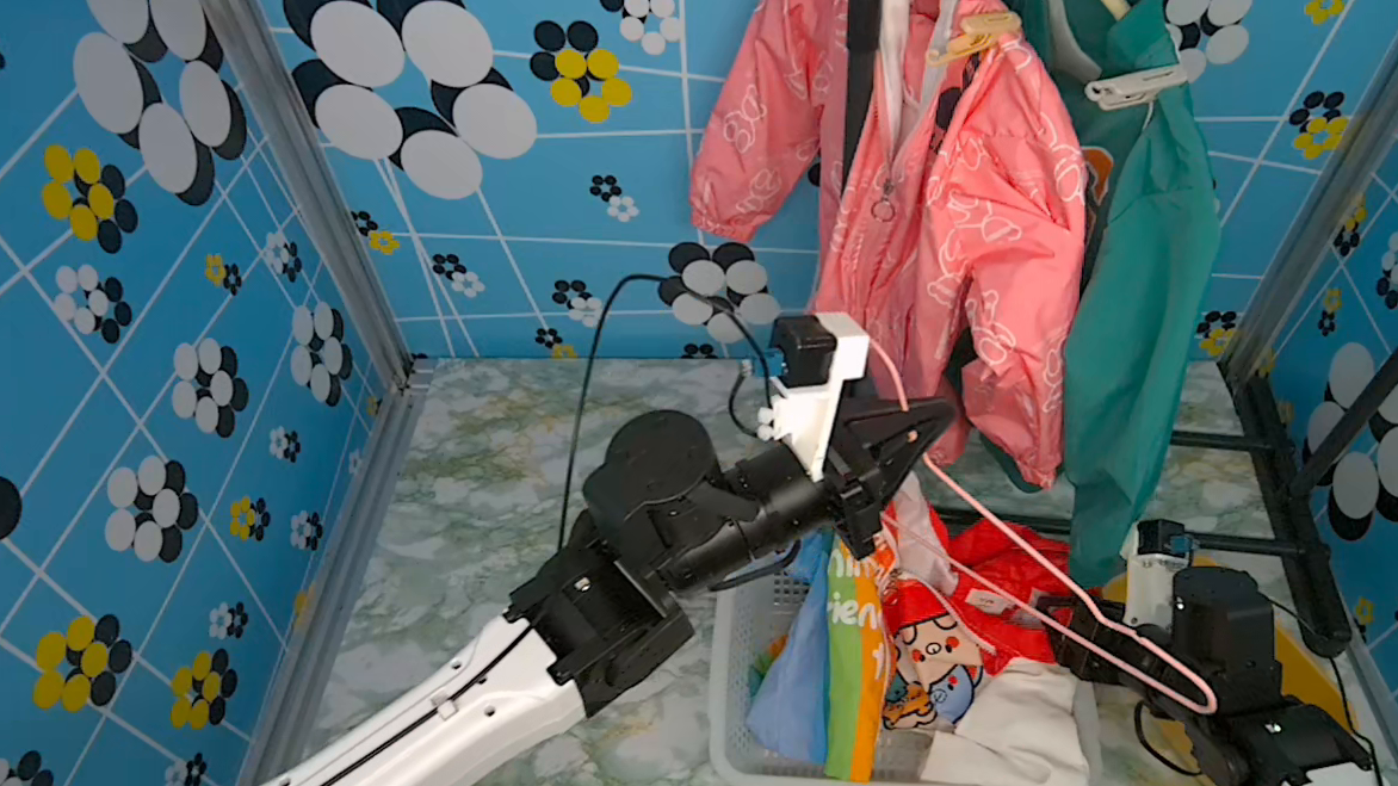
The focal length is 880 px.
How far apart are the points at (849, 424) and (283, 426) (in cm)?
75.9
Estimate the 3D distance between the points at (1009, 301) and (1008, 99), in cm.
14.2
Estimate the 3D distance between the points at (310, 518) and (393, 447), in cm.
14.7
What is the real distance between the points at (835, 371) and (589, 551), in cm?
18.1
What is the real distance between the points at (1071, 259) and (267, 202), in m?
0.845
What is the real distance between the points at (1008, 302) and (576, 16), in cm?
56.0
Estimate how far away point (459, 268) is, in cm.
114.7
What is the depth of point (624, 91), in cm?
97.0
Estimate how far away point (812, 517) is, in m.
0.558
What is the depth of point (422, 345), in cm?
125.7
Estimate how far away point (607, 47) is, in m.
0.922
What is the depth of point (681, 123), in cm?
99.7
